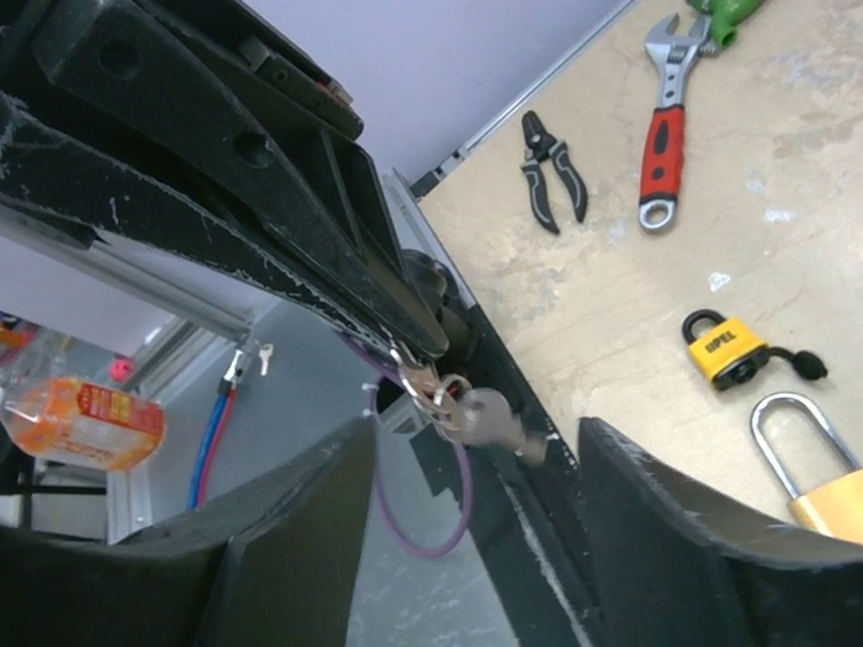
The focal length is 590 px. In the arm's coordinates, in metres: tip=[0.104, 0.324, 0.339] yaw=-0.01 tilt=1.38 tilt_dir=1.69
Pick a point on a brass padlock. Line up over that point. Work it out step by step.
Brass padlock: at (851, 511)
Where the gripper would land: (739, 579)
Error right in the picture ≈ 0.075 m
Error up in the picture ≈ 0.032 m
Picture right, in the arm's axes = (cos(yaw), sin(yaw)) = (cos(-0.01), sin(-0.01)) = (1.000, -0.010)
Picture up, in the arm's axes = (-sin(yaw), cos(yaw)) = (0.010, 1.000)
Move = error right × picture right + error up × picture up = 0.075 × (1.000, -0.010) + 0.032 × (0.010, 1.000) = (0.075, 0.031) m
Goal = tip + move = (0.104, 0.324) + (0.075, 0.031) = (0.179, 0.355) m
Distance to move = √(0.075² + 0.031²) = 0.081 m
Lined up before moving (within 0.02 m)? 0.081 ≥ 0.02, so no
